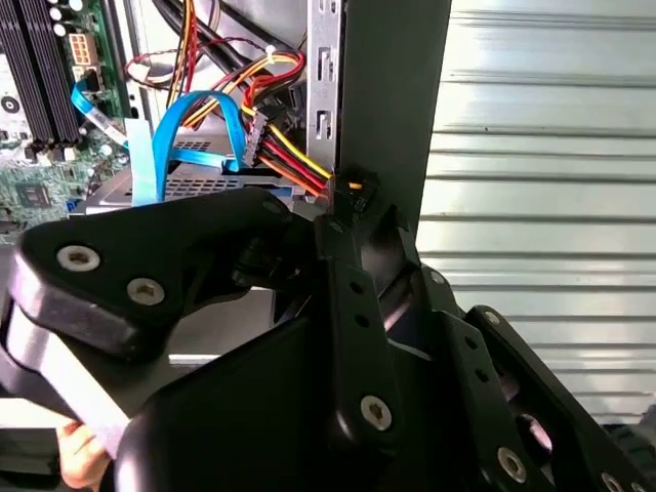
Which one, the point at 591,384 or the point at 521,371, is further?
the point at 591,384

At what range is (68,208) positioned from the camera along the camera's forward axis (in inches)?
12.91

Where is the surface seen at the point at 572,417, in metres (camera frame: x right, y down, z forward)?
(0.055, 0.039, 0.089)

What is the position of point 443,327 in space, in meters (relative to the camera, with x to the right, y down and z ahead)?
(0.028, 0.020, 0.097)

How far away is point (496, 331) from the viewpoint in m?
0.113

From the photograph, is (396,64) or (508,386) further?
(396,64)

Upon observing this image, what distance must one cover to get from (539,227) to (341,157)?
0.295 metres

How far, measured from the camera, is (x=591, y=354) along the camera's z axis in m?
0.466

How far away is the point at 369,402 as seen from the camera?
0.219 ft

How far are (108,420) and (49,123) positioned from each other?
1.027 ft

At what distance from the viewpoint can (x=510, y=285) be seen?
41.7 cm

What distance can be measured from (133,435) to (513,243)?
15.59 inches

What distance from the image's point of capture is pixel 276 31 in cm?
29.1

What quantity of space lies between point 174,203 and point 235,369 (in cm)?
4.5

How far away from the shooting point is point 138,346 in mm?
68

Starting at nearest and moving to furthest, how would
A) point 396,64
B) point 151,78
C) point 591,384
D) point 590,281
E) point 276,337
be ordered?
point 276,337 < point 396,64 < point 151,78 < point 590,281 < point 591,384

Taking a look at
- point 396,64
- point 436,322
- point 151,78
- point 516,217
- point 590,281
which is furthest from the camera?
point 590,281

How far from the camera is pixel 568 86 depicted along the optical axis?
1.044 feet

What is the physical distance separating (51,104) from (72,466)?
36.6 centimetres

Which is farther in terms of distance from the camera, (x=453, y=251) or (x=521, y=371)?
(x=453, y=251)

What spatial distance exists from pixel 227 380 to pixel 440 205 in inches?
13.02

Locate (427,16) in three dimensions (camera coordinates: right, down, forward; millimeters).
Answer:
(35, -78, 138)

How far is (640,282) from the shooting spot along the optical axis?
0.418 metres
